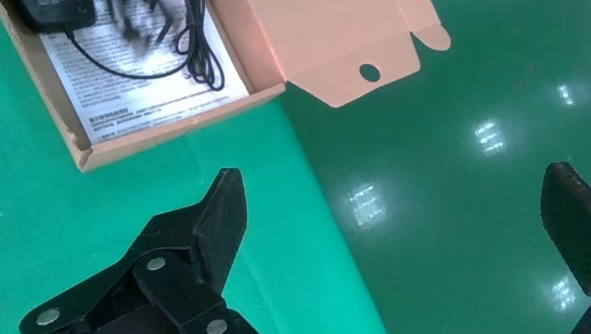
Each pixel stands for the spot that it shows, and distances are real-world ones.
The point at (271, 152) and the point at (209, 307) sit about 39.6 cm from each other.
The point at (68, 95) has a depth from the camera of 40.1 cm.
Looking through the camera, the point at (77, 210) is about 39.1 cm away.
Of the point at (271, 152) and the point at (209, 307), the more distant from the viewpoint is the point at (271, 152).
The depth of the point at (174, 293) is 9.6 cm.
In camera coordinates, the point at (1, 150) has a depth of 37.6 cm.
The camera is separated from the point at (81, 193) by 39.5 cm.
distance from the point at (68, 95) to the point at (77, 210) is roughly 9.2 cm
